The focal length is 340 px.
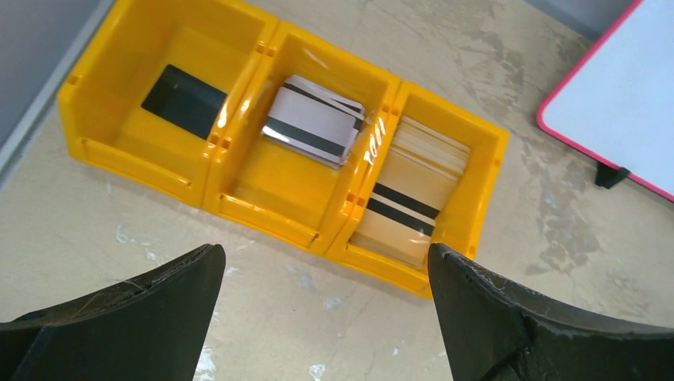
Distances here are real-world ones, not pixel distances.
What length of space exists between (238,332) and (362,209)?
6.94 inches

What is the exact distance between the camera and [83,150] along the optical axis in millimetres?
291

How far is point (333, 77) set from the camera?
345mm

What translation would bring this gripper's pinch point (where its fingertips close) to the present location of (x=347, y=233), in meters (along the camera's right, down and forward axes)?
(0.013, 0.010, 0.153)

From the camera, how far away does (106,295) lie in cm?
8.5

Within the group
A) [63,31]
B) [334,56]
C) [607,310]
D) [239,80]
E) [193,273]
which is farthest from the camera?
[607,310]

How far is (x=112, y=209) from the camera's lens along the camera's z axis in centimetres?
32.3

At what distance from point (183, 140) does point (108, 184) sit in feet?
0.264

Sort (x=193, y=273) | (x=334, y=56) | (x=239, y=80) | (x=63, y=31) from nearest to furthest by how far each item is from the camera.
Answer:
(x=193, y=273)
(x=239, y=80)
(x=334, y=56)
(x=63, y=31)

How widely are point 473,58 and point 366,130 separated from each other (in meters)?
0.207

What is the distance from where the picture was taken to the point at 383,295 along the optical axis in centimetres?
36.6

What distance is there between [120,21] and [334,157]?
0.710 feet

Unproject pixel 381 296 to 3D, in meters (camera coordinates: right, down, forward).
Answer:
(0.043, 0.110, 0.366)

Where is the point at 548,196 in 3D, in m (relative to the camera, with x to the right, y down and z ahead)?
(0.258, 0.003, 0.423)

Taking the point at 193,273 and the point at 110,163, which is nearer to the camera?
the point at 193,273

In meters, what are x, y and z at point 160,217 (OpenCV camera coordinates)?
(-0.177, 0.023, 0.331)

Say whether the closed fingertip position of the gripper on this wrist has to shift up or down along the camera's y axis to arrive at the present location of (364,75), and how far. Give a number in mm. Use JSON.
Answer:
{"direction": "up", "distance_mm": 137}

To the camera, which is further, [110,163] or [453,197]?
[453,197]

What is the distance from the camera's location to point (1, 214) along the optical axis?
0.305m

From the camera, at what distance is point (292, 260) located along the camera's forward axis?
35.1cm

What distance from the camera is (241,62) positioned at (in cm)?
36.2

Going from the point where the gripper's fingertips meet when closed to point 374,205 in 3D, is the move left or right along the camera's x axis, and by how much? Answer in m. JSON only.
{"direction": "right", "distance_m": 0.043}

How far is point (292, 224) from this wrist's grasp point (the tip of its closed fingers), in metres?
0.168

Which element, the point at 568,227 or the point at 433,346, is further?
the point at 568,227

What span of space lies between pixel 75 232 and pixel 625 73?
22.62 inches

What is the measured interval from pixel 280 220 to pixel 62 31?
29.2cm

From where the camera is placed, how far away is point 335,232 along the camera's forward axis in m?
0.303
